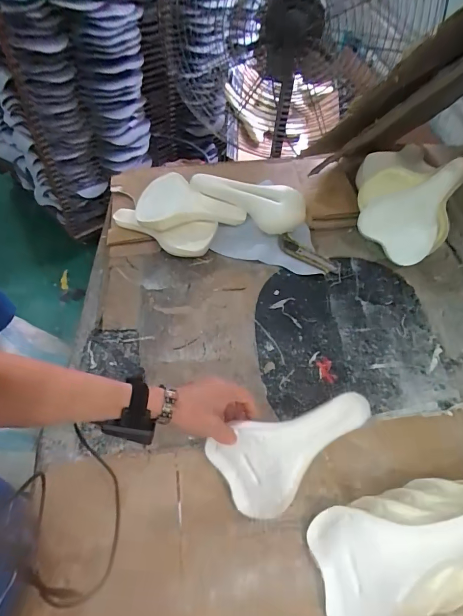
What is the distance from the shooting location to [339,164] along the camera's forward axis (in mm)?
1041

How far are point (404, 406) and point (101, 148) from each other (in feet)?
5.156

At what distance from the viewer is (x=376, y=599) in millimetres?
469

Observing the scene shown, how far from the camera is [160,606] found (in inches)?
20.40

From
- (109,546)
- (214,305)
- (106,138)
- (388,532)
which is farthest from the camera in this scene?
(106,138)

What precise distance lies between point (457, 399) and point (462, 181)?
0.460m

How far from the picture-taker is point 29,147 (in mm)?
1610

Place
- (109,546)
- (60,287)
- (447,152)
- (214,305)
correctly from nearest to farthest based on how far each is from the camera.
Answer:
(109,546)
(214,305)
(447,152)
(60,287)

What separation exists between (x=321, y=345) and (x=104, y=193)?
1.441 m

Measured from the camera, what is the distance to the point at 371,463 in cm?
61.7

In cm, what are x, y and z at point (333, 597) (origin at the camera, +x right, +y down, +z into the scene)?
(13.2, 37.5, 49.1)

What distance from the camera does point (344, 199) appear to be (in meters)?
0.878

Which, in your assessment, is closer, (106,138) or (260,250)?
(260,250)

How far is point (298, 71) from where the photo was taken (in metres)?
1.229

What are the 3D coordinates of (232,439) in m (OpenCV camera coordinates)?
(0.002, 0.190, 0.544)

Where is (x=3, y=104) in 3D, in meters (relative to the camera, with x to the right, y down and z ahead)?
(-0.872, -0.781, 1.449)

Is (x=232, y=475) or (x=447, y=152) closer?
(x=232, y=475)

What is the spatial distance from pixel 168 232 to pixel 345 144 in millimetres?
445

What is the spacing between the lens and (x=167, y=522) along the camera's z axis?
0.578m

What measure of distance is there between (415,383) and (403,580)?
0.329m

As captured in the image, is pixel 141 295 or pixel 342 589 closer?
pixel 342 589

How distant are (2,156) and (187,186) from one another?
1531mm

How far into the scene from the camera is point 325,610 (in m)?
0.491
